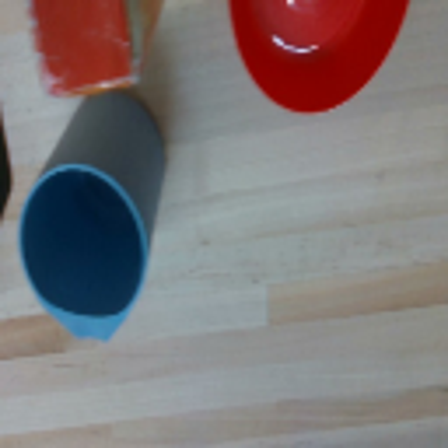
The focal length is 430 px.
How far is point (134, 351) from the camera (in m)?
0.41
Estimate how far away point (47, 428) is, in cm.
44.0
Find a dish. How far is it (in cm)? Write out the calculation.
Location: (316, 47)
Opposite edges: (243, 56), (383, 56)
Size in the image = 383 - 243 = 140 px
True size: about 9.3 cm
Distance = focal length * true size / size in the image = 430 * 9.3 / 140 = 28.6 cm
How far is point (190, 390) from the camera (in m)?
0.42
